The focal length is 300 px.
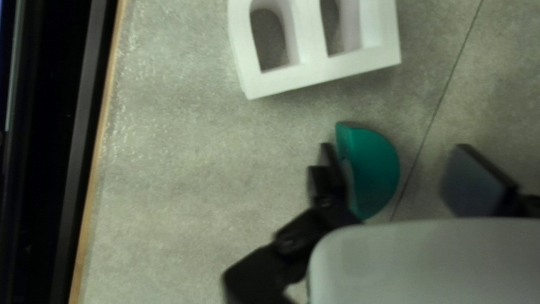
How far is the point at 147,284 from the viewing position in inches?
6.97

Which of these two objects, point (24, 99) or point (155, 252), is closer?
point (24, 99)

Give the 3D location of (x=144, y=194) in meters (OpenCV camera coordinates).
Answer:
(-0.068, 0.023, 0.163)

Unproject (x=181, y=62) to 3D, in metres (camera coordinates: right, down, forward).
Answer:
(-0.044, -0.044, 0.148)

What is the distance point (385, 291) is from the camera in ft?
0.214

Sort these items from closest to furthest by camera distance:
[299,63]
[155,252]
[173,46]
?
[299,63], [173,46], [155,252]

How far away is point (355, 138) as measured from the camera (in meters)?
0.150

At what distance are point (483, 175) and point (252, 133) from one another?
10.7cm

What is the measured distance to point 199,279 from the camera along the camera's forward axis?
181mm

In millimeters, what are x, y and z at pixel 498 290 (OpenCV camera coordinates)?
(48, 29, 63)

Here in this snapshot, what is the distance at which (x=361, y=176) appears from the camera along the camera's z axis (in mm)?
156

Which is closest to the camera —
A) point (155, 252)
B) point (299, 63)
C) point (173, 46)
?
point (299, 63)

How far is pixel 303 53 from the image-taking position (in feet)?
0.388

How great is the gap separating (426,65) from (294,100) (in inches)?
2.98

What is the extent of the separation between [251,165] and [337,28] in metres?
0.084

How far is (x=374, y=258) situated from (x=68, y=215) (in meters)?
0.161

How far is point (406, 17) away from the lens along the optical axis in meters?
0.158

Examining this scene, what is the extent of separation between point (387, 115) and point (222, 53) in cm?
9.7

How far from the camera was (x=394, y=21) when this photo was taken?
4.62 inches

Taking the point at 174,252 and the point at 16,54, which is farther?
the point at 174,252

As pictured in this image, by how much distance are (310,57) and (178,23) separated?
70 mm

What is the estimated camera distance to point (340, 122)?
0.537 feet
